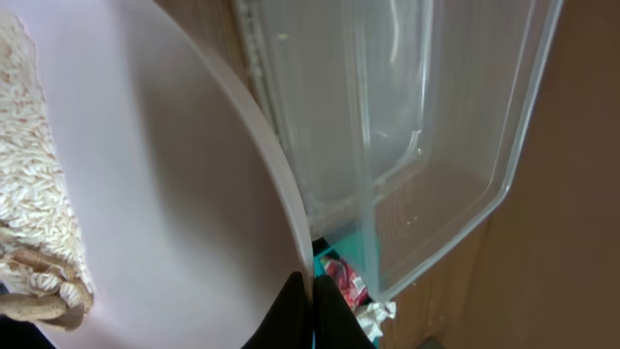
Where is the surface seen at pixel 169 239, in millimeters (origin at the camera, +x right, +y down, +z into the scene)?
(-58, 26, 127)

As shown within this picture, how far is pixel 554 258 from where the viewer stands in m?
0.544

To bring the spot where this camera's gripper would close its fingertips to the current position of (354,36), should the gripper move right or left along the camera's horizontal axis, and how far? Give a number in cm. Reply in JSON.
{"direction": "right", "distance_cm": 3.5}

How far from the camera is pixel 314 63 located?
0.790 feet

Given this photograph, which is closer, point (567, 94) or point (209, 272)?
point (209, 272)

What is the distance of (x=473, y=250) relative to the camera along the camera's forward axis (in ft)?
2.118

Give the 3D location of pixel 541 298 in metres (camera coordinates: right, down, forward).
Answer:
(0.439, 0.236, 0.597)

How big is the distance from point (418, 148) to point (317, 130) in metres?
0.159

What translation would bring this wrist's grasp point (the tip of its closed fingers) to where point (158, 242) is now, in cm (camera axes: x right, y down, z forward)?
(-6.2, -0.6, 3.3)

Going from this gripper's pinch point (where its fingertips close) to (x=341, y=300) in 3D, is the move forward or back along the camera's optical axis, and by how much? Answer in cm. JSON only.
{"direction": "back", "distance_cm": 2.1}

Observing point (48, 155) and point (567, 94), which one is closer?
point (48, 155)

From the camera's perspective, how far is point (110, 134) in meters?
0.117

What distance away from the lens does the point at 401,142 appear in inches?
13.72

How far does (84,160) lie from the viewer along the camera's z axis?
4.82 inches

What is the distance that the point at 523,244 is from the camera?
0.584 meters

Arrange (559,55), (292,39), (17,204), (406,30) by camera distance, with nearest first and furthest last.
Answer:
(17,204) < (292,39) < (406,30) < (559,55)

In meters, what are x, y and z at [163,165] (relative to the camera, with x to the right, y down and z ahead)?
(-0.056, -0.004, 0.118)

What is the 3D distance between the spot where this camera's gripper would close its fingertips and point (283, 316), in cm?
3.0

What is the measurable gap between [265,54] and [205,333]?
0.563 ft

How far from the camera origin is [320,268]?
0.343 m

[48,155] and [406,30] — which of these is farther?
[406,30]

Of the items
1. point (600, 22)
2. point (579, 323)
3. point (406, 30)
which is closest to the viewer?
point (406, 30)

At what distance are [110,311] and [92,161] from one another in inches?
2.66

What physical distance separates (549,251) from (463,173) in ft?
0.859

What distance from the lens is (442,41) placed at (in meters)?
0.319

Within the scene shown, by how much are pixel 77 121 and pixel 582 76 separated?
559 mm

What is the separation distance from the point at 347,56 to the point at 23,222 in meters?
0.228
